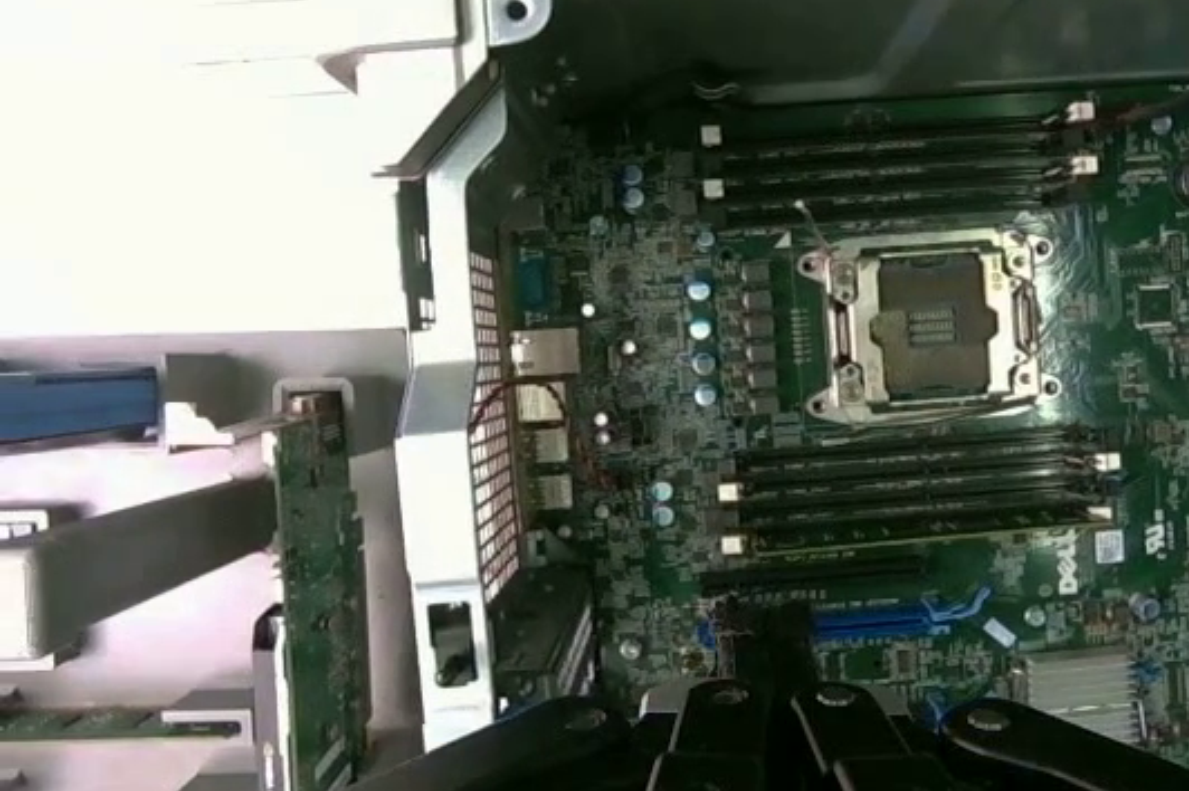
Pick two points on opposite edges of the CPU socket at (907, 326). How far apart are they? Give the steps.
True size ≈ 8.4 cm
Opposite edges: (827, 332), (1037, 319)
Apparent size = √((1037 - 827)² + (332 - 319)²) = 210 px
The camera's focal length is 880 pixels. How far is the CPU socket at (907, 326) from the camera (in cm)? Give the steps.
Distance = focal length × true size / apparent size = 880 × 8.4 / 210 = 35.2 cm
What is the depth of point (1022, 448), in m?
0.350
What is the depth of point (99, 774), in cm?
36.5
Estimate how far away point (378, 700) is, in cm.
36.6
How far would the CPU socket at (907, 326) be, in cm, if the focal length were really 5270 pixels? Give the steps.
Distance = focal length × true size / apparent size = 5270 × 8.4 / 210 = 210.8 cm
